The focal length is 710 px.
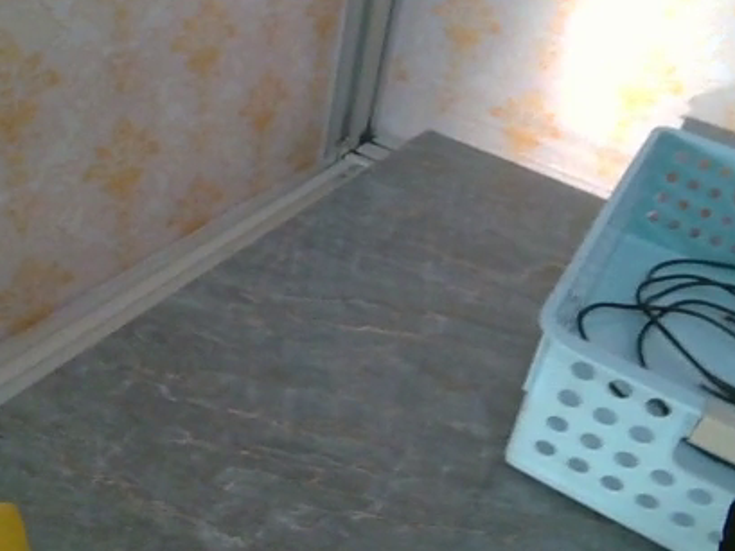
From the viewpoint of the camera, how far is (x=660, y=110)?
20.63 inches

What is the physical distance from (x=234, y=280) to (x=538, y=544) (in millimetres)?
208

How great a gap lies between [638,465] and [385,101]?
1.414ft

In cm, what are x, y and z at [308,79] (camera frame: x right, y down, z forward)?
(-4.7, -15.6, 56.4)

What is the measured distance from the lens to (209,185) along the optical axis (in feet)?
1.652

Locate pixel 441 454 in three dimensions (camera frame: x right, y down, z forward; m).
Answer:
(0.033, 0.080, 0.317)

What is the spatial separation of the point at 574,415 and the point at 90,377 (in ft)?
0.688

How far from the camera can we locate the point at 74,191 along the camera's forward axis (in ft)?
1.285

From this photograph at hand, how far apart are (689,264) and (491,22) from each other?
23.8 cm

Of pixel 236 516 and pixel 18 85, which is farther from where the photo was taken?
pixel 18 85

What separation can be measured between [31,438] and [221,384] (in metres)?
0.083

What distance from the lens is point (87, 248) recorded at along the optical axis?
0.419 m

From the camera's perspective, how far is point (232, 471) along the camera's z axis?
0.951ft

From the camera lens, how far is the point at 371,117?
24.81 inches

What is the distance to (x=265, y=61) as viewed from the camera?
0.503 metres

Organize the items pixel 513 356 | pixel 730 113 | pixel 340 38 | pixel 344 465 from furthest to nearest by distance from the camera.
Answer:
pixel 340 38 > pixel 730 113 > pixel 513 356 > pixel 344 465

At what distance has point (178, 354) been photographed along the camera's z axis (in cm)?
33.9

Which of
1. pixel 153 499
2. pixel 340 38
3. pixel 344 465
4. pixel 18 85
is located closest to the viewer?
pixel 153 499

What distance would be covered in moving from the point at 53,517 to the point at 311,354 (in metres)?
0.140

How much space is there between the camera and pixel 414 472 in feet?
1.005

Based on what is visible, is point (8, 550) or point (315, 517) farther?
point (315, 517)

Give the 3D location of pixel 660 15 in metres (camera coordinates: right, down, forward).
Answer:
(0.206, -0.184, 0.497)

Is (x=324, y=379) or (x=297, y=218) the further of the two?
(x=297, y=218)
